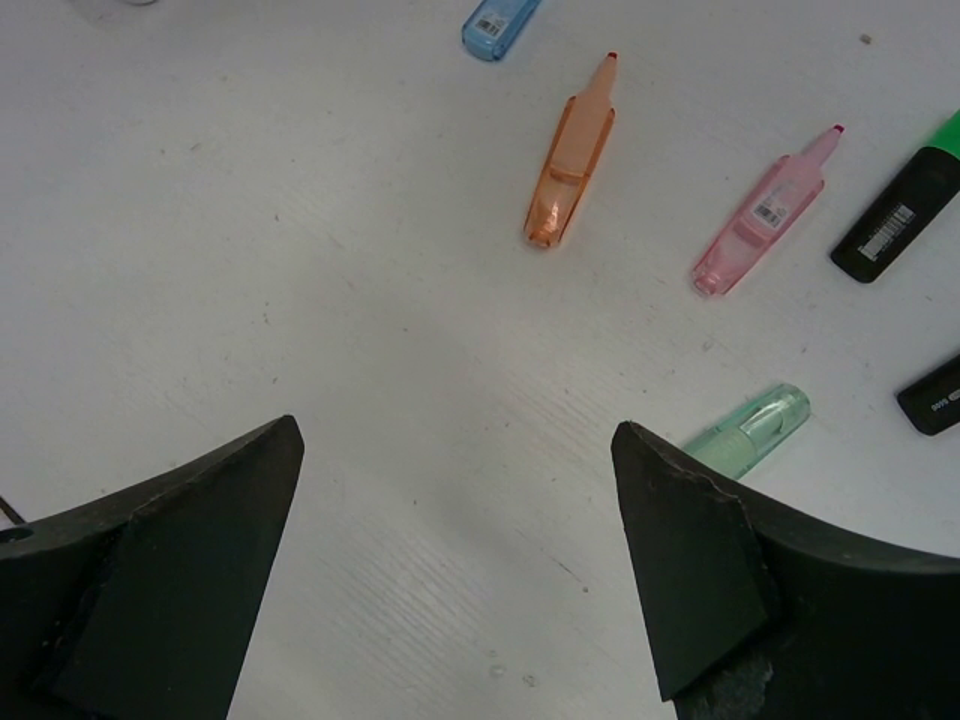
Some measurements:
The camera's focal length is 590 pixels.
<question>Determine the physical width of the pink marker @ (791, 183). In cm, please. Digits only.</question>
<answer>2.5</answer>
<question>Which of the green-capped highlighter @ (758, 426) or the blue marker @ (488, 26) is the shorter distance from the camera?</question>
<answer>green-capped highlighter</answer>
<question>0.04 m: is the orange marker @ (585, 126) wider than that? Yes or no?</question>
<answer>No.</answer>
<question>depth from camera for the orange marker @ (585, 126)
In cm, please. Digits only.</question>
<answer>30.5</answer>
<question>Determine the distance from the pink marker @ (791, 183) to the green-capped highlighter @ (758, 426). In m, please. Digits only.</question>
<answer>0.124</answer>
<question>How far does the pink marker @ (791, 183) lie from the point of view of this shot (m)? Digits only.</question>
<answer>0.292</answer>
